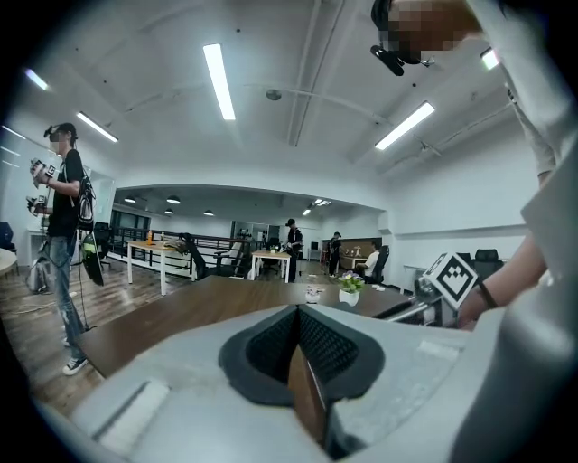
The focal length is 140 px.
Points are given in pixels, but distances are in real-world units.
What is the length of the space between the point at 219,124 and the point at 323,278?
4.728m

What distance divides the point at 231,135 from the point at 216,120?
494 millimetres

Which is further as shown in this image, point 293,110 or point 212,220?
point 212,220

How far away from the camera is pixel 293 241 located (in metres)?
3.212

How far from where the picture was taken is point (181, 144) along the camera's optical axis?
7.886ft

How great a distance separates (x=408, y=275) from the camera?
262.3 centimetres

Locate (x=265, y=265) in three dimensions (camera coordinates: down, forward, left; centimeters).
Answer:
(109.3, 441.8, 83.6)

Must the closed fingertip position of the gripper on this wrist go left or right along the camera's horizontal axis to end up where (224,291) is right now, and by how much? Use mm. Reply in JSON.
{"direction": "left", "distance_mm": 335}

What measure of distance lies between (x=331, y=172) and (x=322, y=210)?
2.200 meters

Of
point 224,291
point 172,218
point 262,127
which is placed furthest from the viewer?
point 172,218

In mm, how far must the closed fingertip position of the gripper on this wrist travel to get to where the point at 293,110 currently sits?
2742

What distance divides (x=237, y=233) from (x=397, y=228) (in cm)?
500.0

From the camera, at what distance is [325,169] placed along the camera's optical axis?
2875mm

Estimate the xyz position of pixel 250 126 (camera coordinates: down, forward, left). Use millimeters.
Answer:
(-2180, 2311, 809)

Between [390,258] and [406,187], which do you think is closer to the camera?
[406,187]

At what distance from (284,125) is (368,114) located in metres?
1.537

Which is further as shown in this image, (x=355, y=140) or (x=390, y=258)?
(x=390, y=258)

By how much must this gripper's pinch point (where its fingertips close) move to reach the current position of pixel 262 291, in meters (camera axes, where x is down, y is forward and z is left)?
(0.259, 0.570, 0.155)

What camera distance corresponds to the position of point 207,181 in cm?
253.0

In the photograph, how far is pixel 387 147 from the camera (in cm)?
218.6

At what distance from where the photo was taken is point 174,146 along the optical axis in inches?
93.76

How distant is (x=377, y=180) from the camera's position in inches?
119.53

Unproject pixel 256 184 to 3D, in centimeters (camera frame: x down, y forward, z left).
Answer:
(-98.5, 267.7, 68.5)

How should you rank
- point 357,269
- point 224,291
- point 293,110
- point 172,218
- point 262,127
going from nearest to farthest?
point 224,291
point 293,110
point 262,127
point 357,269
point 172,218

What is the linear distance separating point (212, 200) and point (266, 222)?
2.124 metres

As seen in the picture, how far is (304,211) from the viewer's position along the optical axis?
4.820m

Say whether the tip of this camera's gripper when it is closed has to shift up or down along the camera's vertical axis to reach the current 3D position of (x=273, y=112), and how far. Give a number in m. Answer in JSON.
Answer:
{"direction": "up", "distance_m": 2.208}
